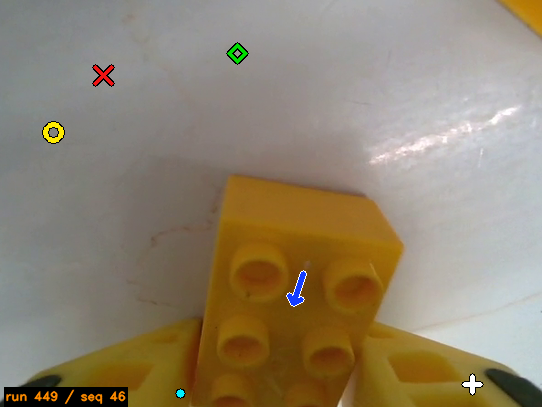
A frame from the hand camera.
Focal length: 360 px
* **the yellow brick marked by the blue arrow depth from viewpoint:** 7 cm
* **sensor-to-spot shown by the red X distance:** 6 cm
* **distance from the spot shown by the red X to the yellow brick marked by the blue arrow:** 5 cm
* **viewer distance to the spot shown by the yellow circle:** 7 cm
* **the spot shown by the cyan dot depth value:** 7 cm
